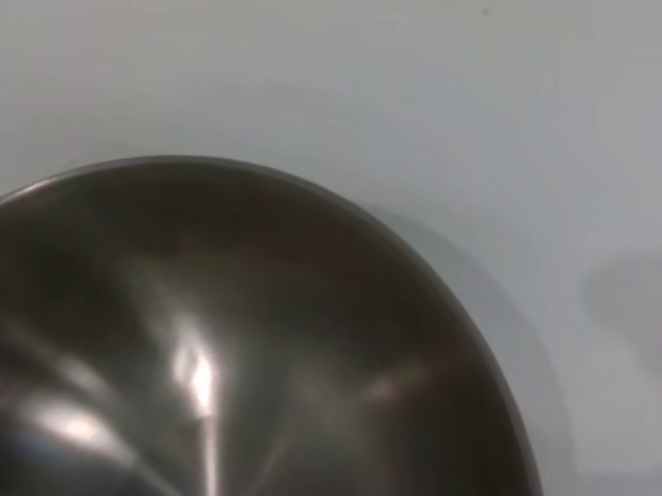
What's the straight distance from pixel 264,106 over to pixel 65,17 in mm?
133
What's the distance to pixel 65,17 from the camera position in mm?
354
Measure the straight-line distance from pixel 181,56 to pixel 61,115. (Unit: mm)
70
